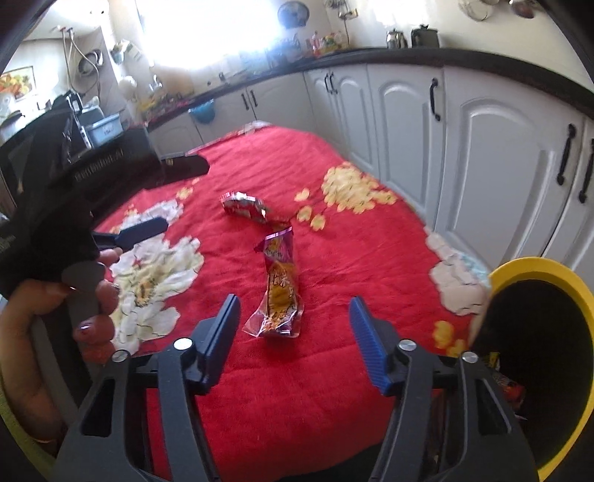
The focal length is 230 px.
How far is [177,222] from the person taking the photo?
28.7 centimetres

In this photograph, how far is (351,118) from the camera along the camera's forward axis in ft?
3.364

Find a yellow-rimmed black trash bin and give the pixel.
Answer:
[535, 267]

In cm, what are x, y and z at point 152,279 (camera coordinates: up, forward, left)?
(-4.0, 21.5, 16.0)

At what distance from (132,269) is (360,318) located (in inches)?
10.90

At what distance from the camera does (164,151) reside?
4.500 ft

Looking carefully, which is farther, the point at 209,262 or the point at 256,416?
the point at 209,262

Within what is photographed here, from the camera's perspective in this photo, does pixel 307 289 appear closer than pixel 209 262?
Yes

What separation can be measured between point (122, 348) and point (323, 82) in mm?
1442

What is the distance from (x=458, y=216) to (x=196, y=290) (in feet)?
2.359

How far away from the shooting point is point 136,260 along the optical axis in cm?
25.2

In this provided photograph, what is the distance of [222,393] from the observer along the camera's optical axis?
0.392ft

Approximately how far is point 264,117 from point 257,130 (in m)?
1.069

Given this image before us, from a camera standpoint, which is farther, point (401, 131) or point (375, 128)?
point (375, 128)

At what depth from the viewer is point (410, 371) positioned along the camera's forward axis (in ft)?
0.200

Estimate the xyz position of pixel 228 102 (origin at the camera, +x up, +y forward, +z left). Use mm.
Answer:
(961, 1295, 455)

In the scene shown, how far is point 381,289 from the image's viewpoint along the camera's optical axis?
14.5 cm

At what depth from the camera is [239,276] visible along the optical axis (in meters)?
0.192
